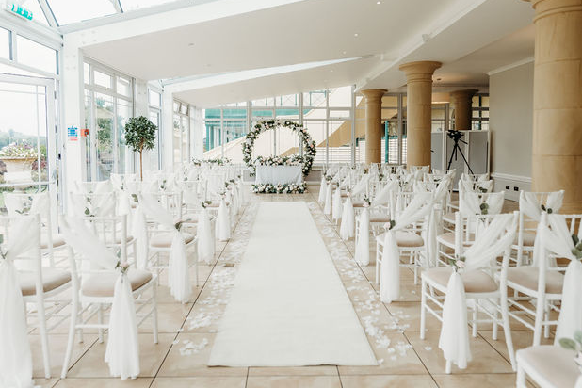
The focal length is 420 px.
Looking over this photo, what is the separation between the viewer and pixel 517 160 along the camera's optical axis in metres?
10.8

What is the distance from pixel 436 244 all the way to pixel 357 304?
3.77 feet

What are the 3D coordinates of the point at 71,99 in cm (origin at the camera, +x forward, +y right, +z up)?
(687, -374, 162)

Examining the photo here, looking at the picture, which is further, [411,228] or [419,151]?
[419,151]

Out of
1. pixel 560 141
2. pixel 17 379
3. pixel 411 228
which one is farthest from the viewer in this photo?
pixel 411 228

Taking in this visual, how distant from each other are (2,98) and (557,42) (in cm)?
670

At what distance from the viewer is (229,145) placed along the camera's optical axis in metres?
18.6

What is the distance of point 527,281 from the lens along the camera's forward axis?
2.95 metres

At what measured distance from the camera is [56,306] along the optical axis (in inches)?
140

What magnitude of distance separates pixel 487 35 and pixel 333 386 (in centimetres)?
659

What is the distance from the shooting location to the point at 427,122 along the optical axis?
33.4 ft

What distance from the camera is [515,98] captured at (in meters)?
10.7

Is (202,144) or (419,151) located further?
(202,144)

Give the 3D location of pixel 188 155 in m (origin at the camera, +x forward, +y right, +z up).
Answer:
(17.50, -4.35, 1.66)

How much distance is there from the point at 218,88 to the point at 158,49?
5995 mm

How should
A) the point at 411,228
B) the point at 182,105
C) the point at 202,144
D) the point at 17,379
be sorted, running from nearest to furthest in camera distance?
the point at 17,379
the point at 411,228
the point at 182,105
the point at 202,144

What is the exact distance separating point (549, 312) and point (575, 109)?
215 centimetres

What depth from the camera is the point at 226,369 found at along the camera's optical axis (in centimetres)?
275

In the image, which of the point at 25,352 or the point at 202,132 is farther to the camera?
the point at 202,132

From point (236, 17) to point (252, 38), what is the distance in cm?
135

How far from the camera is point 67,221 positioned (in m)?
2.67

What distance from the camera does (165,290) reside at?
4259 mm

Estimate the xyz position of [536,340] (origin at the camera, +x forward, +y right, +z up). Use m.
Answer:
(2.65, 1.47, -0.87)
